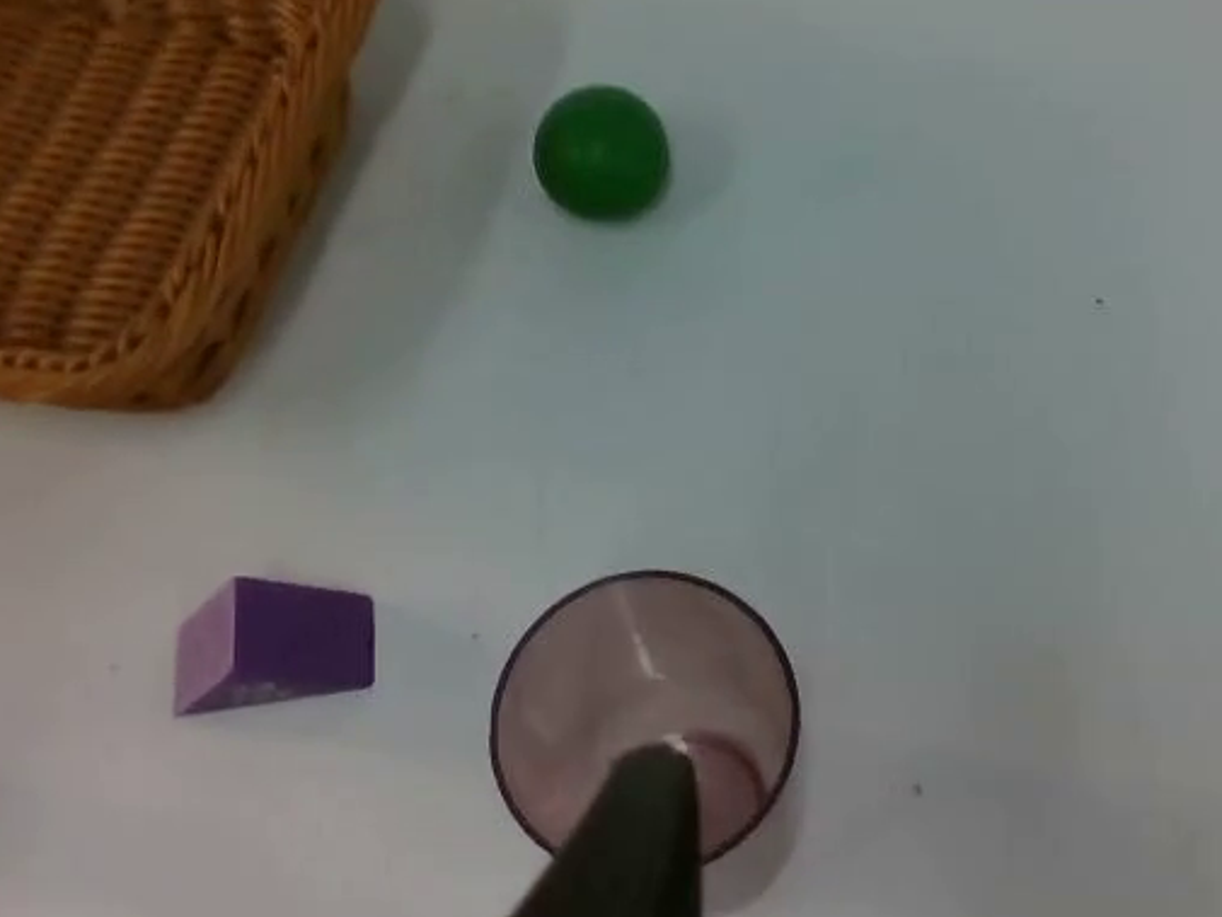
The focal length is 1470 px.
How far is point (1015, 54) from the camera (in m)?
0.527
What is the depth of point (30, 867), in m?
0.418
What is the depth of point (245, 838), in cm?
41.8
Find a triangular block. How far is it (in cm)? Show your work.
Pixel: (274, 642)
Edges: (175, 651), (375, 626)
Size in pixels = √((375 − 175)² + (651 − 626)²) = 202 px
Actual size ≈ 5.8 cm
Depth = focal length × actual size ÷ size in pixels = 1470 × 5.8 ÷ 202 = 42.2 cm
